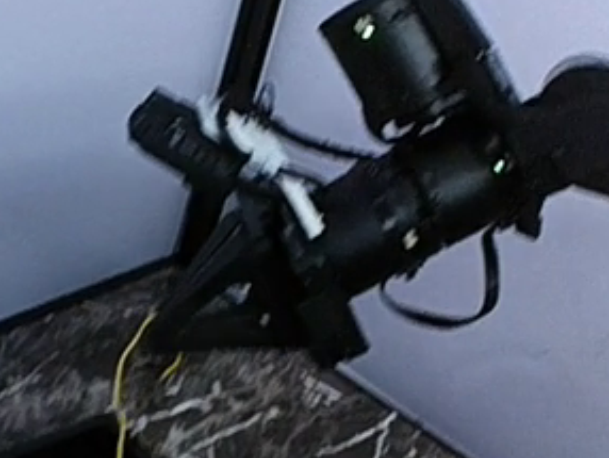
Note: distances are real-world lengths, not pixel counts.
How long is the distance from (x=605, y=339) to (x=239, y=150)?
1.564 ft

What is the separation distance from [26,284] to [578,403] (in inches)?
21.68

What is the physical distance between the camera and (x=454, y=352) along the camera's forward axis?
739mm

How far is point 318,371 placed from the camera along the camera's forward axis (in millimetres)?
717

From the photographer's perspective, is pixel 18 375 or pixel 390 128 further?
pixel 18 375

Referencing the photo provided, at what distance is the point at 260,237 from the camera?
0.34m

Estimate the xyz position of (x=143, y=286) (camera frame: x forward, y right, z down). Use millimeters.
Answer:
(753, -169, 60)

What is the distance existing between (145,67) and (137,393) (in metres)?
0.30

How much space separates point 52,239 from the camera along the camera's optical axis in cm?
67.0

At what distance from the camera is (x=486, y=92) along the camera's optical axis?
1.084ft

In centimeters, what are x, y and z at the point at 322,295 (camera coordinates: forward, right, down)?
(32.2, 0.8, 2.9)

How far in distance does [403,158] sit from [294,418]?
36.2 cm

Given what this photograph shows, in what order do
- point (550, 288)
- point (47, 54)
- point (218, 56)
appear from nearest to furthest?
point (47, 54), point (550, 288), point (218, 56)

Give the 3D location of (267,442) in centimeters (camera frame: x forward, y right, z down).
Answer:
(60.2, -2.9, 18.0)

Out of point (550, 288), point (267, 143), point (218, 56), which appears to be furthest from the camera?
point (218, 56)

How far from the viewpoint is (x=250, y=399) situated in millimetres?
644

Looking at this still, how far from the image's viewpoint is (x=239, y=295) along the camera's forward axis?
0.37m

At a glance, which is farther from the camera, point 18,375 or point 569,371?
point 569,371

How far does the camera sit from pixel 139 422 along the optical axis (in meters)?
0.57

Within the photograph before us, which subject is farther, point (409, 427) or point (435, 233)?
point (409, 427)

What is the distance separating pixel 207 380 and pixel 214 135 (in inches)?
15.33

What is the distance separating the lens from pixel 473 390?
0.74 metres

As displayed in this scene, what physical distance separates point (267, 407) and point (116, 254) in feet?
0.82
